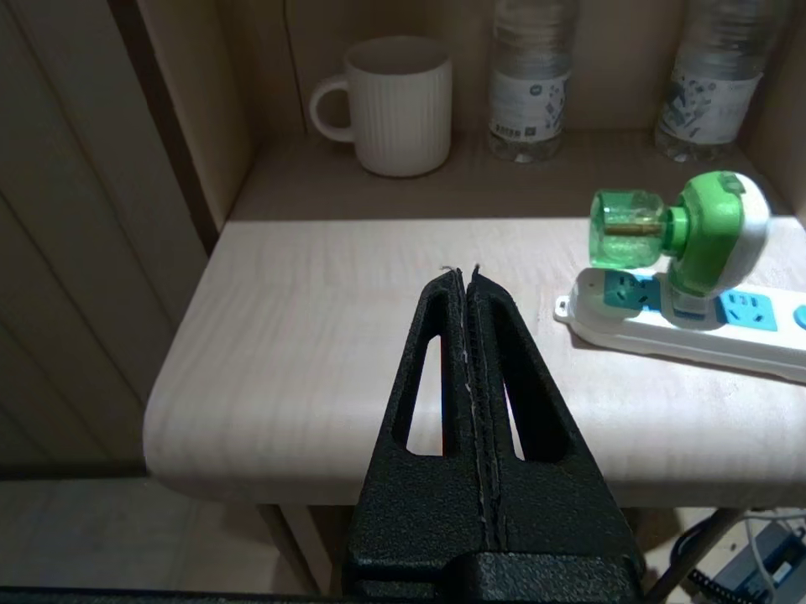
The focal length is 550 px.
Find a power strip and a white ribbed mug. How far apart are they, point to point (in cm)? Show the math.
Power strip: at (790, 334), depth ≈ 30.8 cm
White ribbed mug: at (395, 80), depth ≈ 43.2 cm
Difference across the image ≈ 30.2 cm
Depth difference = 43.2 - 30.8 = 12.4 cm
Straight-line distance = √(difference across the image² + depth difference²) = √(30.2² + 12.4²) = 32.6 cm
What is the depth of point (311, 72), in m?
0.52
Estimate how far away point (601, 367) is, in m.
0.33
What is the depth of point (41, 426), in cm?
101.2
